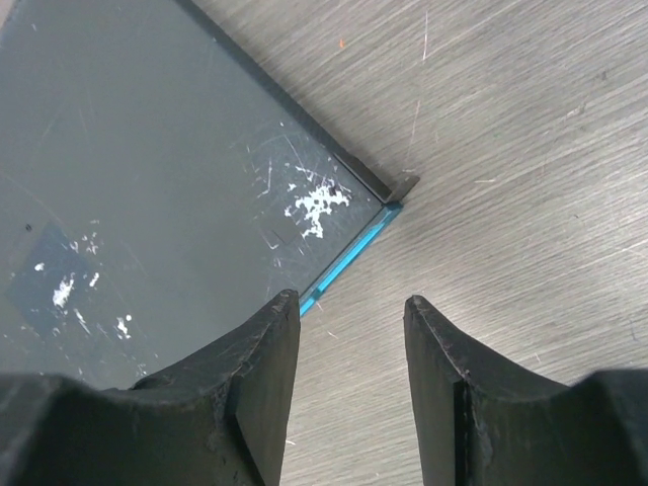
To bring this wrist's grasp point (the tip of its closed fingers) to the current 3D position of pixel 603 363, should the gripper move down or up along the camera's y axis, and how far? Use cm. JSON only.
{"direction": "down", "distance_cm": 5.3}

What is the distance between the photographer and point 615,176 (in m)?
0.234

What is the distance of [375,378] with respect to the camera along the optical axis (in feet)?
0.985

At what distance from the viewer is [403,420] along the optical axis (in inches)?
11.69

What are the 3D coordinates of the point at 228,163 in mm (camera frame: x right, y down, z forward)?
(-57, -48, 270)

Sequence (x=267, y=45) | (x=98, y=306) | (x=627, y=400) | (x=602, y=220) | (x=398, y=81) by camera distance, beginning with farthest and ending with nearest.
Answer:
(x=98, y=306)
(x=267, y=45)
(x=398, y=81)
(x=602, y=220)
(x=627, y=400)

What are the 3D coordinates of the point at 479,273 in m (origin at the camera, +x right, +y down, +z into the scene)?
(0.098, 0.019, 0.267)

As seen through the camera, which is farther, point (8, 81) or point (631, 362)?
point (8, 81)

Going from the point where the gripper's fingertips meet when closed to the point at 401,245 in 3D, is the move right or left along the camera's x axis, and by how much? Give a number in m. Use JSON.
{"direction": "right", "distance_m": 0.042}

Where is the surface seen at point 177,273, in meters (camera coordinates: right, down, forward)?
(-0.095, 0.020, 0.295)

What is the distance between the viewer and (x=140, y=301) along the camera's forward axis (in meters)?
0.309

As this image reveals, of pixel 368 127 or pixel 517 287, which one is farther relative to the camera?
pixel 368 127

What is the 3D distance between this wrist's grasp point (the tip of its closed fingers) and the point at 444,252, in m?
0.142

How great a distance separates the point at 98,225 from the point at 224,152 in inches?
4.41

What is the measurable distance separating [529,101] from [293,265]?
168mm

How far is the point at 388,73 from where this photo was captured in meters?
0.272

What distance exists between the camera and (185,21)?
26.8 cm

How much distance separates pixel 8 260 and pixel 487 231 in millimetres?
350

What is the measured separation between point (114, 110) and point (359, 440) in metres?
0.280

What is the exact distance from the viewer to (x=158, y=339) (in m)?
0.308

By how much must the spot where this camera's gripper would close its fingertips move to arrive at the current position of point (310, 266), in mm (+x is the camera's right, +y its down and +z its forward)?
(-17, -6, 111)

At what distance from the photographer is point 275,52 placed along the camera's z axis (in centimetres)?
29.6

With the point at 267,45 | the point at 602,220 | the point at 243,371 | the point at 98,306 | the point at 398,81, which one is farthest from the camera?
the point at 98,306

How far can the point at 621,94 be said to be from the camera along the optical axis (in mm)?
228

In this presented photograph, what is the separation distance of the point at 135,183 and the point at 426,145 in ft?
0.625

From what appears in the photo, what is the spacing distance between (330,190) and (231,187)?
0.064 metres
